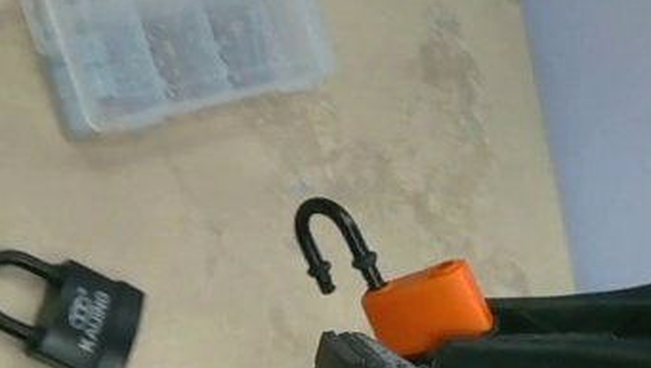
Q1. If I drew a straight line from the spot at 90,27 to the spot at 60,176, how long would it be in cm?
A1. 8.2 cm

Q2. If I drew a straight line from the spot at 157,288 to the spot at 0,153, how long would it be in cm?
A2. 12.0 cm

Q3. If I drew a straight line from the spot at 476,33 to the spot at 186,243, how long would it be in cm?
A3. 41.7 cm

